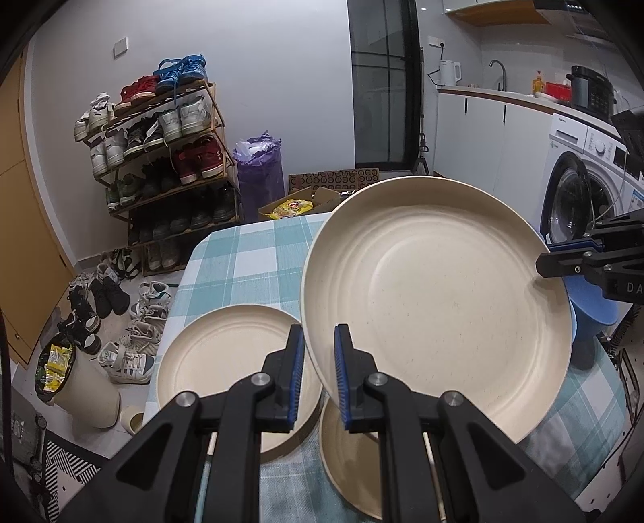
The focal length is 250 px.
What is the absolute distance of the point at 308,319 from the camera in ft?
0.41

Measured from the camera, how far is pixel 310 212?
3.025 feet

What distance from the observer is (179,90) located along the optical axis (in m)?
0.66

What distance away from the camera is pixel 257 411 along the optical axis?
0.215 feet

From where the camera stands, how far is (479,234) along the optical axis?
17.3cm

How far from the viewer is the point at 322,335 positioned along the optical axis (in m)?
0.13

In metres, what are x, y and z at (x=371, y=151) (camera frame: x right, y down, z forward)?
(0.428, -0.965, 1.868)

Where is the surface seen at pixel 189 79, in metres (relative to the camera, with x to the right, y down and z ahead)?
(-0.493, -0.711, 0.630)

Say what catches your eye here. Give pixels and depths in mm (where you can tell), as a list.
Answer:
- shoe rack (160, 161): 908 mm
- washing machine (583, 193)
- purple bag (260, 165): 833 mm
- bin (72, 382)
- small beige plate (350, 462): 165 mm
- checked table (242, 261): 438 mm

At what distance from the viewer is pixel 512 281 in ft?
0.50

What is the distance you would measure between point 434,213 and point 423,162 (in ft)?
6.74

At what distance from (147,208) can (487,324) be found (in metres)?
1.42

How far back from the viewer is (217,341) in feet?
0.94

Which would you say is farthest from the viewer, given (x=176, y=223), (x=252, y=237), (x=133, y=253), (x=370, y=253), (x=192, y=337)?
(x=133, y=253)

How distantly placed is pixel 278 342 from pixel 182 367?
0.421 feet

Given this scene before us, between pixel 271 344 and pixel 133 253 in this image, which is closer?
pixel 271 344

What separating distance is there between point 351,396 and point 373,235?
4.85 inches

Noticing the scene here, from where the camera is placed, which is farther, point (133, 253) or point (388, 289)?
point (133, 253)
